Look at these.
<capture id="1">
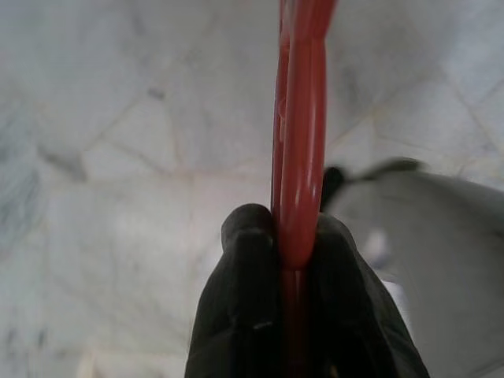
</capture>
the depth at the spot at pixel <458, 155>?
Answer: around 0.616 meters
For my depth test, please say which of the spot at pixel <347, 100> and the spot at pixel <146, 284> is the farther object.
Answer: the spot at pixel <146, 284>
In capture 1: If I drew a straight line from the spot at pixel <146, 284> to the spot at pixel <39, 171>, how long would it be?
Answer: around 0.348 meters
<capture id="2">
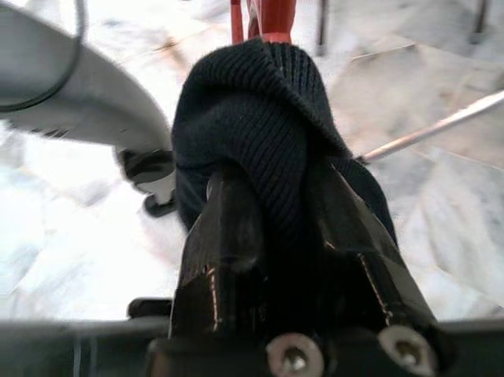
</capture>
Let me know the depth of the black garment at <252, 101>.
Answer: around 0.071 meters
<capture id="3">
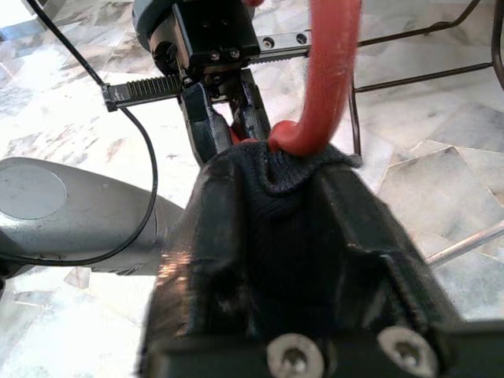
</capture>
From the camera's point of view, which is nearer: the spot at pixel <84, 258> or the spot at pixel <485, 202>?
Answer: the spot at pixel <84, 258>
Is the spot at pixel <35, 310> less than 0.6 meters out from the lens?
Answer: no
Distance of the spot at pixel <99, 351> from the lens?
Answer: around 0.870 meters
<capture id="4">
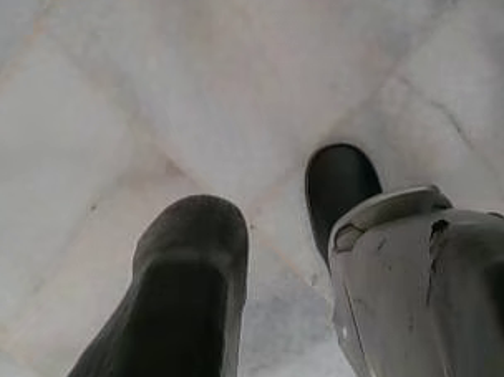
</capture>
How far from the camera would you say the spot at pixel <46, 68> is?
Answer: around 0.648 meters
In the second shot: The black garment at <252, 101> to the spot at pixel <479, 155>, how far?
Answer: around 1.005 meters
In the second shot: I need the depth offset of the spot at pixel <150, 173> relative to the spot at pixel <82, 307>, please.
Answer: around -0.332 meters
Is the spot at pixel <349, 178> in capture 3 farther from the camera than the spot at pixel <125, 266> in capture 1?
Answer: no
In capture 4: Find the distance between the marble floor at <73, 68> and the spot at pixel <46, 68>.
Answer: around 0.026 meters
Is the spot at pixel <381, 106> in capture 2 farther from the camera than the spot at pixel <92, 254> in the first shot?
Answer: yes
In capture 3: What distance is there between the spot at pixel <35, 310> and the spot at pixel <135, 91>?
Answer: around 1.114 meters
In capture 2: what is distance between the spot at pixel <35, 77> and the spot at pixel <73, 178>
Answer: around 0.760 meters
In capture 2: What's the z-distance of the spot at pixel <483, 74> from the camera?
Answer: around 0.918 meters
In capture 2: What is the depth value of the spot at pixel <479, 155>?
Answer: around 0.861 meters
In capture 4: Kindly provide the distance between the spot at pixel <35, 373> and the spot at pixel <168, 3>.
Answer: around 0.388 meters
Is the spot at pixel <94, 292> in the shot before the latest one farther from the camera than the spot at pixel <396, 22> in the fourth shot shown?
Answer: yes
